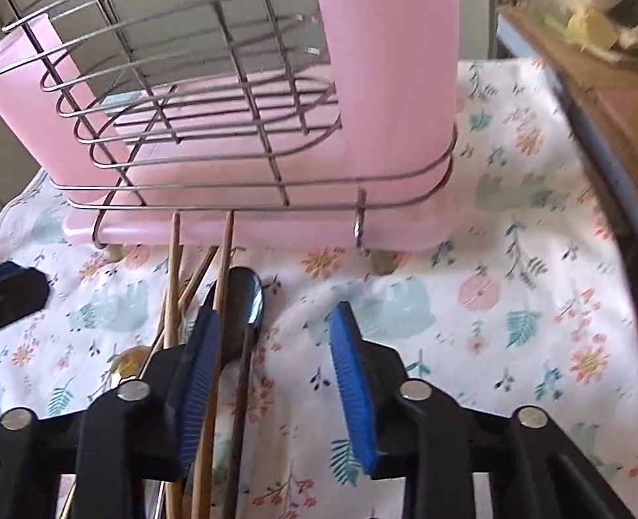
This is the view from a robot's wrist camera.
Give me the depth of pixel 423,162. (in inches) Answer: About 7.0 in
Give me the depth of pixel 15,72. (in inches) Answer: About 6.1 in
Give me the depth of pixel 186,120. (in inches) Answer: About 11.2 in
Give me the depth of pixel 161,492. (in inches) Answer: About 6.6 in
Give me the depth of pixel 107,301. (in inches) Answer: About 9.5 in
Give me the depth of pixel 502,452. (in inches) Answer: About 2.8 in
